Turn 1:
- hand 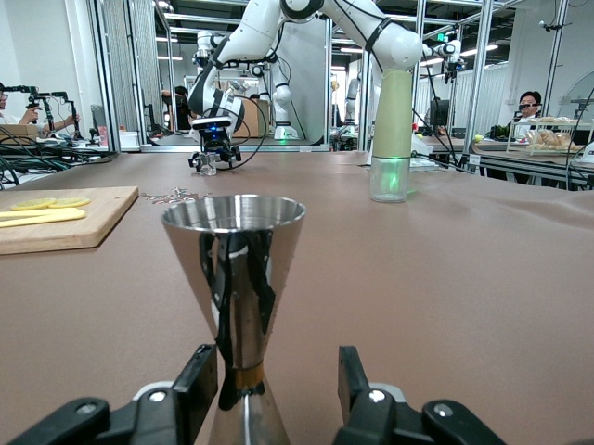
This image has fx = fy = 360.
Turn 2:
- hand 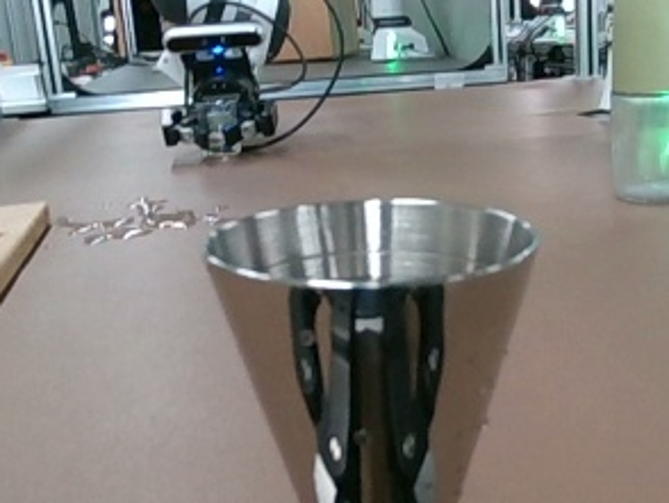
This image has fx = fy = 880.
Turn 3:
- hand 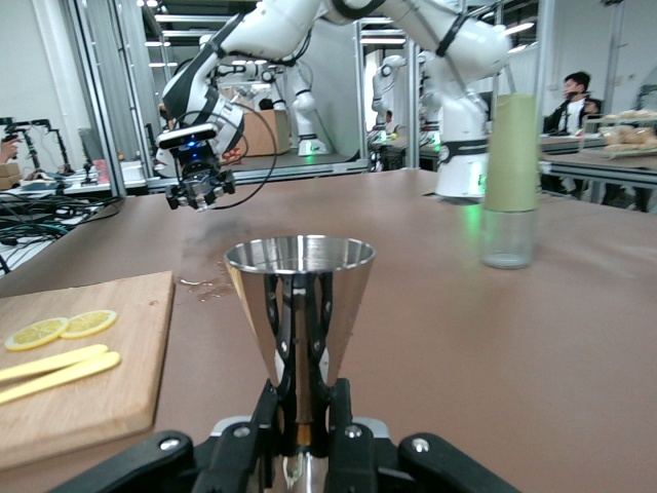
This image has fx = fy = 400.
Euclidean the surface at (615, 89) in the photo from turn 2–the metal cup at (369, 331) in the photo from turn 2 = 61.5 cm
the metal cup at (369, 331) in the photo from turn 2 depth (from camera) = 10.5 cm
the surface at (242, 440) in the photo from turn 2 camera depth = 33.6 cm
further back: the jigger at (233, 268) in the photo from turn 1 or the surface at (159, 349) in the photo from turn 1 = the surface at (159, 349) in the photo from turn 1
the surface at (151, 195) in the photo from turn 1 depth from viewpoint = 74.2 cm
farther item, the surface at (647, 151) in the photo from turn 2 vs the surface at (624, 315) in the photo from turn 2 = the surface at (647, 151) in the photo from turn 2
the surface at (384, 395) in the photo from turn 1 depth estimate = 11.4 cm
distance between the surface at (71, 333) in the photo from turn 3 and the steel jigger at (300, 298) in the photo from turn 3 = 41.5 cm
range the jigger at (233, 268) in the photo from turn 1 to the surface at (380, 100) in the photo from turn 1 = 63.4 cm
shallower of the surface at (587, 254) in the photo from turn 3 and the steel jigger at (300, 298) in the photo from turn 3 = the steel jigger at (300, 298) in the photo from turn 3
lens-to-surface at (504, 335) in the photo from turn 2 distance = 11.8 cm
